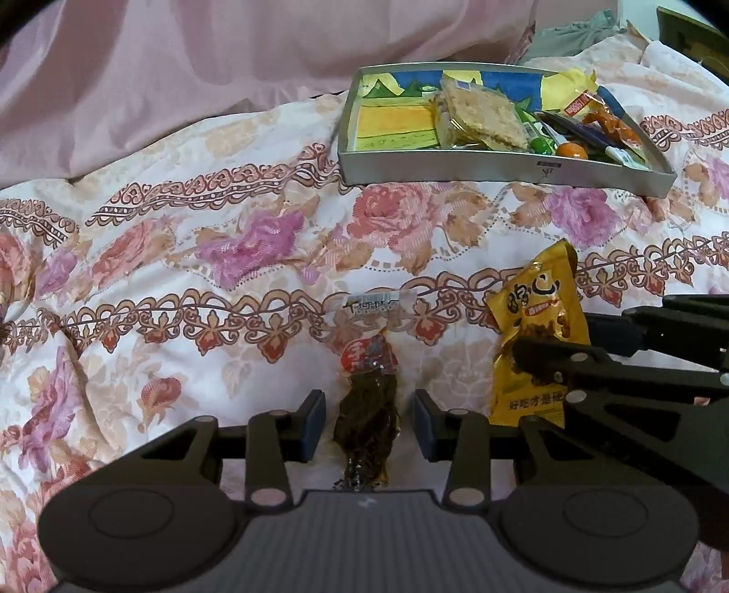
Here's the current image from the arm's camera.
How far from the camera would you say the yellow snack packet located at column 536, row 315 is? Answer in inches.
Maybe 6 in.
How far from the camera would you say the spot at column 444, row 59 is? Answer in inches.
Maybe 19 in.
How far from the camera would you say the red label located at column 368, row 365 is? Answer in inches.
Maybe 6 in.
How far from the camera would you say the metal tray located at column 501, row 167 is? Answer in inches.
Maybe 10 in.
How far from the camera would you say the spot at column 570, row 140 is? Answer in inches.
Maybe 12 in.
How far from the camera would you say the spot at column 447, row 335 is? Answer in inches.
Maybe 7 in.
